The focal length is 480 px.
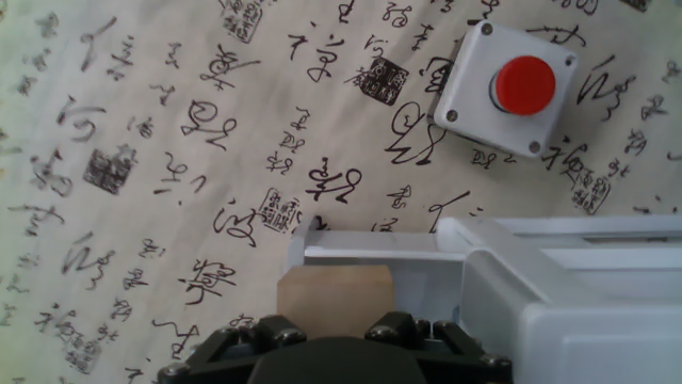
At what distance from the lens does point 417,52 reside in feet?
1.155

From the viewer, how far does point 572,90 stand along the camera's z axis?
1.170 ft

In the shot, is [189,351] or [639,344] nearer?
[639,344]

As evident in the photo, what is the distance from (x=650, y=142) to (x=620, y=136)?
23 millimetres

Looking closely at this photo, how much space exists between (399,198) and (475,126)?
0.091 meters

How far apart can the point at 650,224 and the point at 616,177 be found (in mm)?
43

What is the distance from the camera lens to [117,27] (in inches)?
13.79

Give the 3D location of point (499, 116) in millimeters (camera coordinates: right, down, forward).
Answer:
(95, -44, 297)

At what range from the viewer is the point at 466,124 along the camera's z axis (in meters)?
0.298

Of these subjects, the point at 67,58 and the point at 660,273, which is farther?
the point at 67,58

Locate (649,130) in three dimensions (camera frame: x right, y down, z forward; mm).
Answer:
(227, -43, 361)

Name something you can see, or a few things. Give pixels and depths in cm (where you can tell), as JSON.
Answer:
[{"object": "red button", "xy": [525, 81], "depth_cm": 26.8}, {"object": "block", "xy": [334, 300]}]

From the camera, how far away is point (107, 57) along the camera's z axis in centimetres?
35.4

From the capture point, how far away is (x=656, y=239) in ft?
1.193

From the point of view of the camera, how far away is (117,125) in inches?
14.16

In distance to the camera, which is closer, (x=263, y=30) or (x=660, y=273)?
(x=660, y=273)

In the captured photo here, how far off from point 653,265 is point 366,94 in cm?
21.3

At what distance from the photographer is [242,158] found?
362 mm
